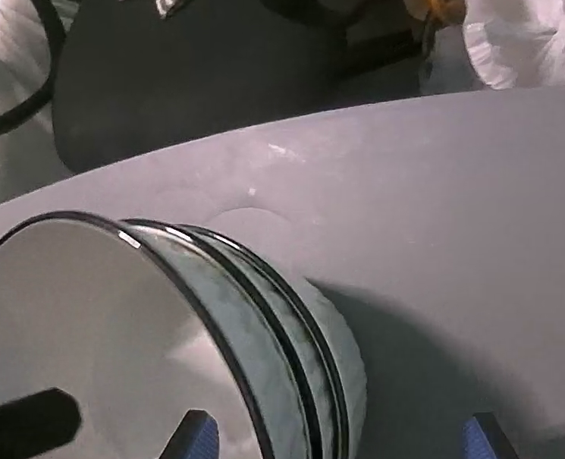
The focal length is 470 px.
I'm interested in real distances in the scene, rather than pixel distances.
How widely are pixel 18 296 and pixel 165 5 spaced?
0.534 metres

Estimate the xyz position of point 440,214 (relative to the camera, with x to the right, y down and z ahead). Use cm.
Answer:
(5.4, -0.6, 15.5)

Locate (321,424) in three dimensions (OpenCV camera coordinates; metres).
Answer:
(0.008, 0.043, 0.096)

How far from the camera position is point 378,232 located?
0.542ft

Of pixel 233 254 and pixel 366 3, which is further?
pixel 366 3

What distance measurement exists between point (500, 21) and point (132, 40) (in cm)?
46.5

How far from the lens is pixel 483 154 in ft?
0.493

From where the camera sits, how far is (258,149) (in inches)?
7.62

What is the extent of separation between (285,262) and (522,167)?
0.312ft

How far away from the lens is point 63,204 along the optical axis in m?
0.254

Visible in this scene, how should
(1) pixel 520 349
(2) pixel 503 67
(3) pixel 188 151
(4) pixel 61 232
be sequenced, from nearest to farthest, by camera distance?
(4) pixel 61 232 < (1) pixel 520 349 < (3) pixel 188 151 < (2) pixel 503 67

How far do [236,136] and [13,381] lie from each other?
0.430 feet

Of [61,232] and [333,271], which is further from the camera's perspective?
[333,271]

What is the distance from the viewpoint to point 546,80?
458 mm

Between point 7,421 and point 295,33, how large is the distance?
1.442 feet

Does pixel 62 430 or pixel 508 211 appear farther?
pixel 508 211

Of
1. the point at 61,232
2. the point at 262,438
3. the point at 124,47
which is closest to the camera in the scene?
the point at 262,438

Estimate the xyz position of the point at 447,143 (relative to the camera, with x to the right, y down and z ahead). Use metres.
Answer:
(0.057, -0.032, 0.157)

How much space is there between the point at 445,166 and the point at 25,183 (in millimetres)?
1060

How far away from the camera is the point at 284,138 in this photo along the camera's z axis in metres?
0.188

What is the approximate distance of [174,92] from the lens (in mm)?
528

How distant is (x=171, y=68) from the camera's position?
0.537 metres

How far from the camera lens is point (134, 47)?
0.574m
